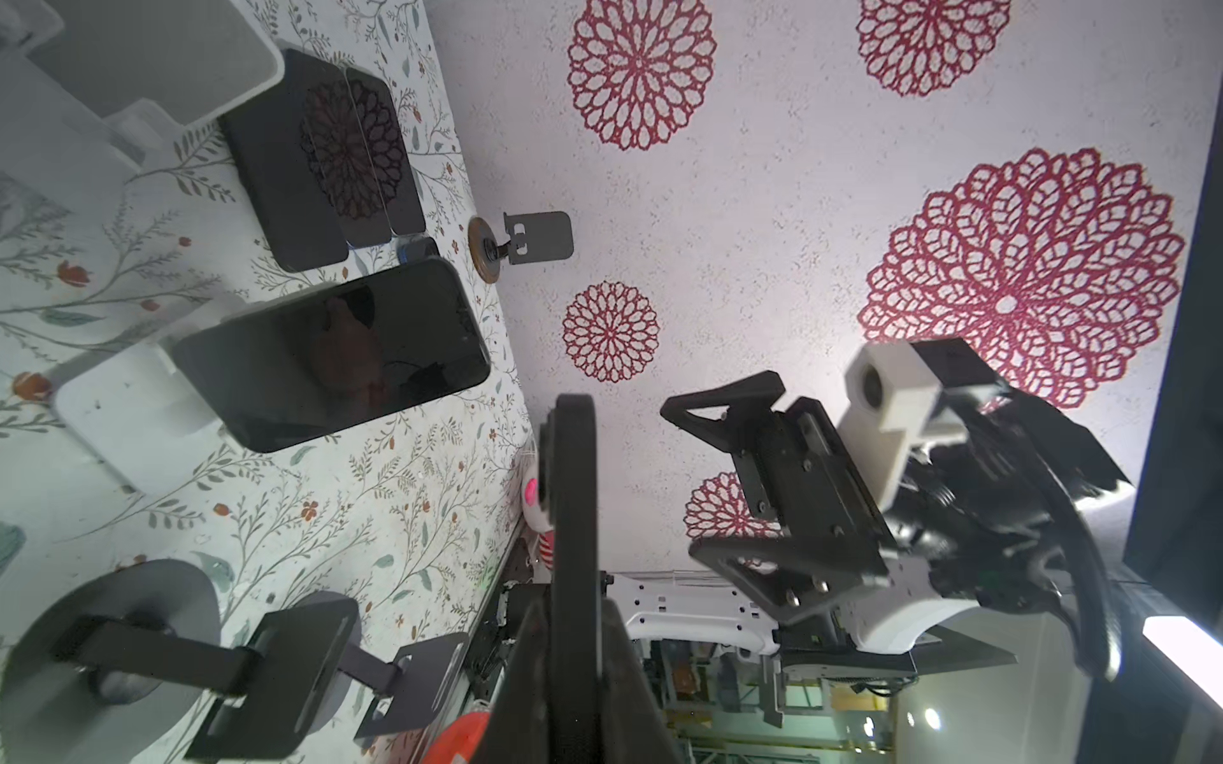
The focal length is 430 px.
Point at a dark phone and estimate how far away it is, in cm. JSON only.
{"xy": [371, 346], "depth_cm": 22.6}
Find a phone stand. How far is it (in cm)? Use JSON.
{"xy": [129, 407], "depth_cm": 21.6}
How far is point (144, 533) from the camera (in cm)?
22.1
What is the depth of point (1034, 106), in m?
0.547
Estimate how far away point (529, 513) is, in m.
0.654
